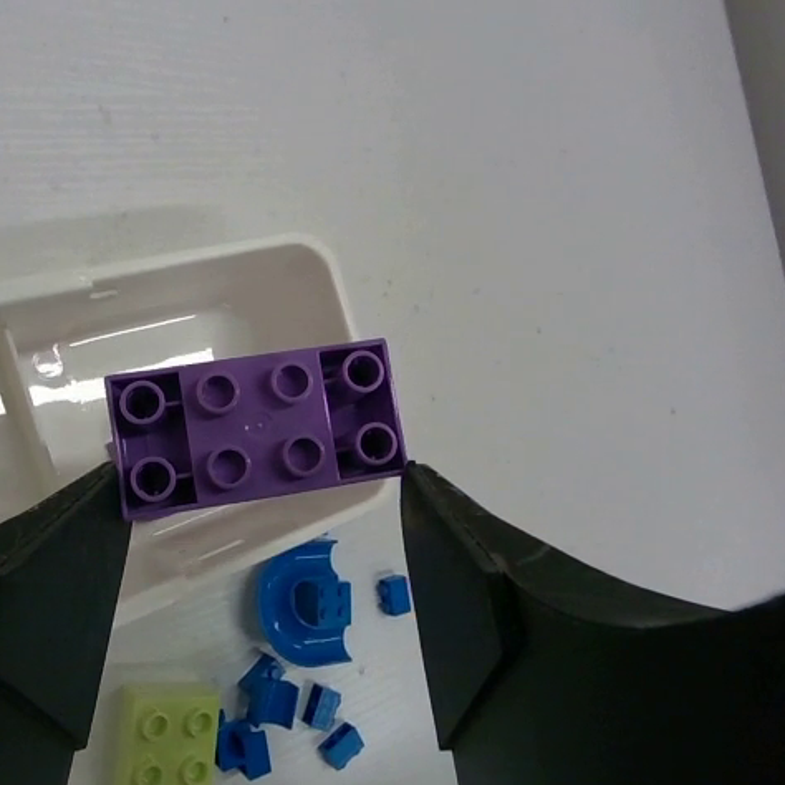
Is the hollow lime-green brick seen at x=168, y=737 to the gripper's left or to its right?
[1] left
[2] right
1
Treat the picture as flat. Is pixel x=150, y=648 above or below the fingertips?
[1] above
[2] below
2
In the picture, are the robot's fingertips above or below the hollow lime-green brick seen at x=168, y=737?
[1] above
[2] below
1
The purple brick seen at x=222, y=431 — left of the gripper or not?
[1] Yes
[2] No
1
